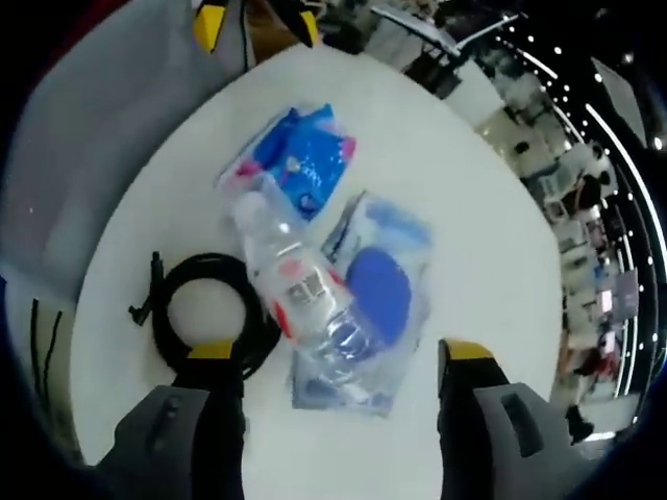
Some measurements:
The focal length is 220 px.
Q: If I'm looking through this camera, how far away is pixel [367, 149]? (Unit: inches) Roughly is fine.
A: The camera is 11 in from pixel [367, 149].
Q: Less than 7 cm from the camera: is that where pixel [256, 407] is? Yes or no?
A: no
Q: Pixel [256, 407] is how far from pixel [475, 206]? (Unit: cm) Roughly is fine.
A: I'd say 44 cm.
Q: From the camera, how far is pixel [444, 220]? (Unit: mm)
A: About 297 mm.
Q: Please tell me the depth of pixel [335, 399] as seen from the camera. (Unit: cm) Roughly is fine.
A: Depth: 15 cm.
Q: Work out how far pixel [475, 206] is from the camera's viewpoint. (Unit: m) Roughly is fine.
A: Around 0.35 m.
